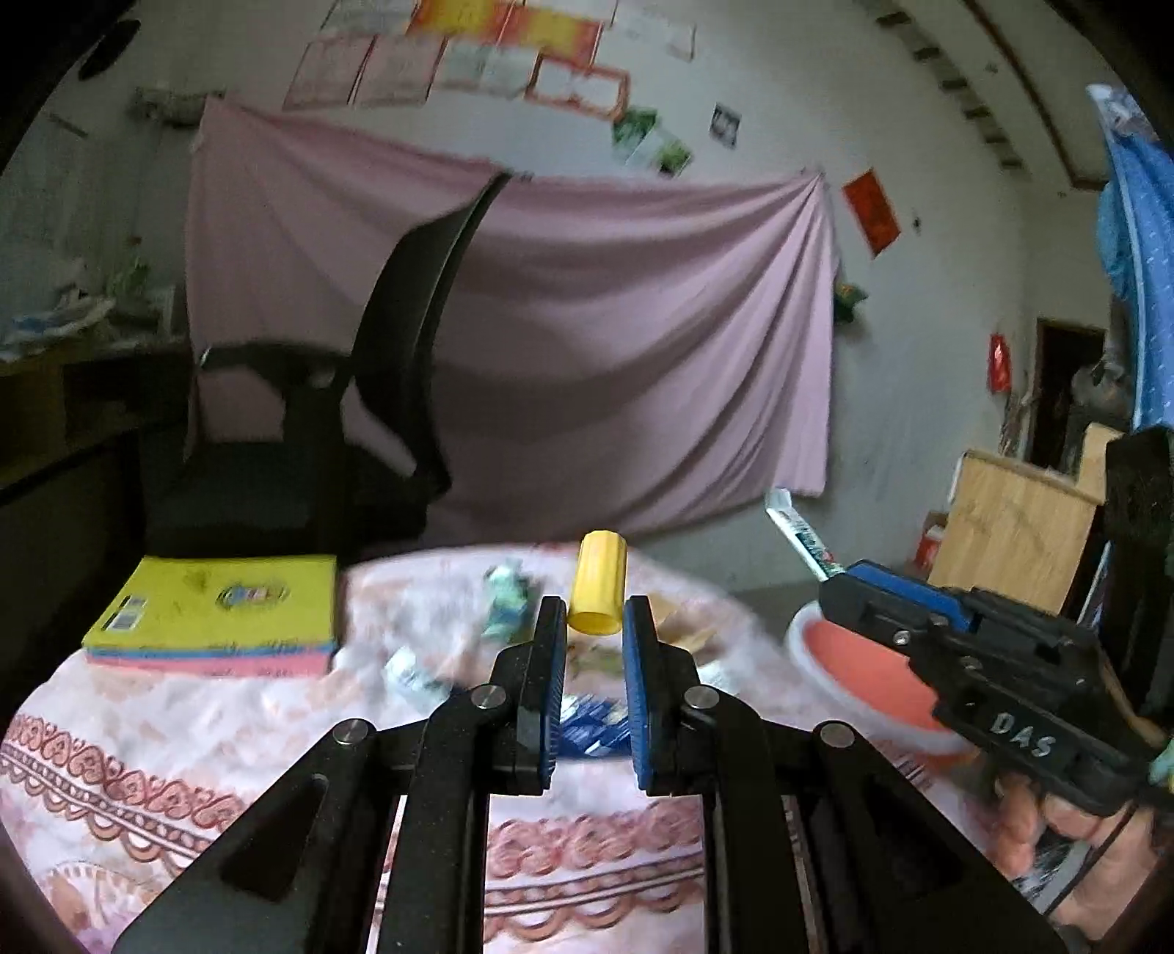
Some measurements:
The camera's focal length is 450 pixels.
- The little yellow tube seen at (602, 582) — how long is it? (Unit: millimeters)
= 31
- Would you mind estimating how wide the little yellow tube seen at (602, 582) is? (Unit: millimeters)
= 15
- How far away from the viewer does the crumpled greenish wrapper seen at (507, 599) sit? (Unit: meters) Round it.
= 0.31
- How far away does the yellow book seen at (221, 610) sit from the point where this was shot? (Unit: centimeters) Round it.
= 23
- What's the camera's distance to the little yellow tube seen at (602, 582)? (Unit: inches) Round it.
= 5
